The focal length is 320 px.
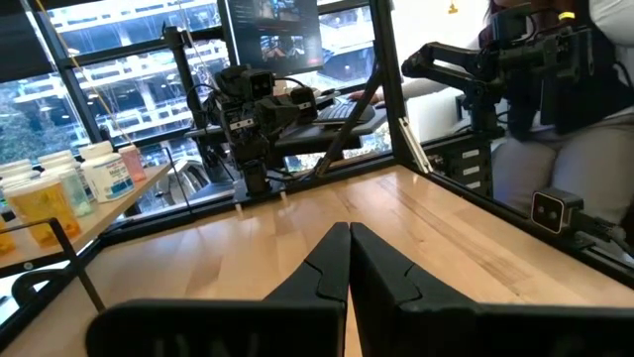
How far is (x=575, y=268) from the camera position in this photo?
0.34m

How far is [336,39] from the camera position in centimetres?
289.2

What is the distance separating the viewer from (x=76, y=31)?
2697 mm

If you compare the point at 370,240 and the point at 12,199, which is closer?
the point at 370,240

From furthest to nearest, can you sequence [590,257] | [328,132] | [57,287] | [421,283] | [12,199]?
[328,132]
[57,287]
[590,257]
[12,199]
[421,283]

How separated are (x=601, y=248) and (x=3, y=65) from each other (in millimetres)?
3681

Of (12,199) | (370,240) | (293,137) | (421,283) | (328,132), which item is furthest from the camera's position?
(293,137)

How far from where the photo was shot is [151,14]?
2.79m

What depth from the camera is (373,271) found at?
7.0cm

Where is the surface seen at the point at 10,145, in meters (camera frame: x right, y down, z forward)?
(-2.530, -0.294, 2.592)

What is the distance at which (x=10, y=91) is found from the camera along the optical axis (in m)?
2.55

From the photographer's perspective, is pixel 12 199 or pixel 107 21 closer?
pixel 12 199

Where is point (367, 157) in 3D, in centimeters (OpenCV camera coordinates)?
(12.2, -6.2, 83.0)

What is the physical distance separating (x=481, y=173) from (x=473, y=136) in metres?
0.11

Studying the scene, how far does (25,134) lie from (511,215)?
3495mm

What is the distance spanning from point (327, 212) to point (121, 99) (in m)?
2.97

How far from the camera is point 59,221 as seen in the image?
0.34 m

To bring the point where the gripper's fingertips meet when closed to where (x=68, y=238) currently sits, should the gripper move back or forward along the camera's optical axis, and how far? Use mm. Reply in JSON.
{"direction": "forward", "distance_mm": 228}

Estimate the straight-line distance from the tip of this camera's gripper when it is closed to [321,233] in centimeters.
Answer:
42.8

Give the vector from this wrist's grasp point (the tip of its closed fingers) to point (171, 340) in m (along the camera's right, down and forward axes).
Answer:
(-0.027, -0.001, -0.074)

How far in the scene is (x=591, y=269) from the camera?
330mm

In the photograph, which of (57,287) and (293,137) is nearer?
(57,287)

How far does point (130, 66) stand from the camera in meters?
2.81

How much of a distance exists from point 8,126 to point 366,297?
11.785 ft

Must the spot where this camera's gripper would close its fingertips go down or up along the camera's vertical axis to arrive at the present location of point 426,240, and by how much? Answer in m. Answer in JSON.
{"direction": "down", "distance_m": 0.063}

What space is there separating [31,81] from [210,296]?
3.23m

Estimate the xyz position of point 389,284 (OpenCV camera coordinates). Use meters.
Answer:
(0.014, 0.020, 0.063)
